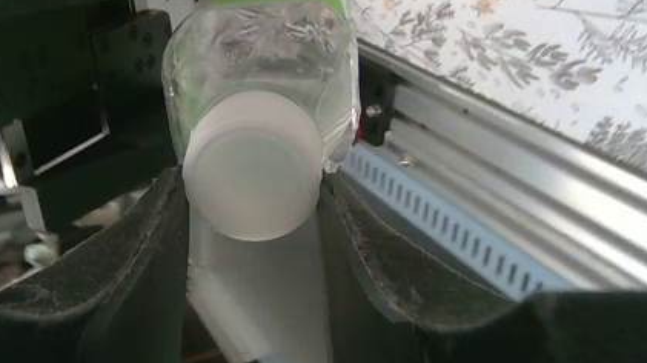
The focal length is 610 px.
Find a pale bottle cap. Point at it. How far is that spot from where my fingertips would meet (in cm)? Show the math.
Where the fingertips would meet: pixel (255, 181), depth ≈ 14.9 cm
Pale bottle cap: pixel (251, 176), depth ≈ 13.9 cm
Forward = object depth − fingertip depth = 13.9 − 14.9 = -1.0 cm
Right of the fingertips ≈ -0.1 cm
Down from the fingertips ≈ -0.3 cm
Straight-line distance = √(forward² + right² + down²) = √((-1.0)² + (-0.1)² + (-0.3)²) = 1.0 cm
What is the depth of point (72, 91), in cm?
23.2
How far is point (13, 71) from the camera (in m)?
0.209
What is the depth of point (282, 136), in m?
0.137
